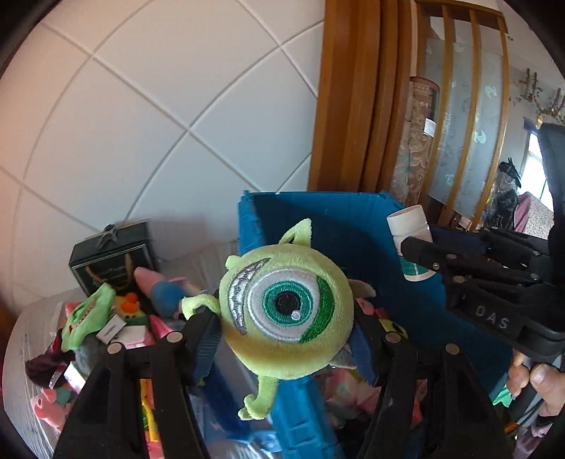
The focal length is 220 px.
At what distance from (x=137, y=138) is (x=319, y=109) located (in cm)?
58.5

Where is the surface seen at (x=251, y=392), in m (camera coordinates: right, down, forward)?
(-0.061, 0.325, 0.374)

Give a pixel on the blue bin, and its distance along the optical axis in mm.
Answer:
(335, 230), 596 mm

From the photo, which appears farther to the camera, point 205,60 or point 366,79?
point 366,79

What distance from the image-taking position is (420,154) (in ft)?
3.130

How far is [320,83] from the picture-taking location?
0.597 metres

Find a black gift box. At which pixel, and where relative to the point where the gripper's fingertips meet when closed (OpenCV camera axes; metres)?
(113,258), offset (-0.461, 0.020, 0.336)

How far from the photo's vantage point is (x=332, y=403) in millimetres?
268

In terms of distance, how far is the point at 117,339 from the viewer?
32.5 centimetres

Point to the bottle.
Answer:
(409,225)

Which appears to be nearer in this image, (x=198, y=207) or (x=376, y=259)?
(x=376, y=259)

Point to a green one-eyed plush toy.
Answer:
(286, 311)

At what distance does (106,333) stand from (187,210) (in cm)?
46.7

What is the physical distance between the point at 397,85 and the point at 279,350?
1.056 meters

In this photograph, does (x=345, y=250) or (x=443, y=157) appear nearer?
(x=345, y=250)

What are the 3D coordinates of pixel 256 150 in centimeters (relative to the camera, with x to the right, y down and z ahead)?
(-8.2, -30.0, 69.7)

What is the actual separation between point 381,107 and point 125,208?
98.7 centimetres

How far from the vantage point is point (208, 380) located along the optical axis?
0.376m

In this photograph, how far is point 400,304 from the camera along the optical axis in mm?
485

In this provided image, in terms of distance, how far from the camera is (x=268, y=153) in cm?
72.7

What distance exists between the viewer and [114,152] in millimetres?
443
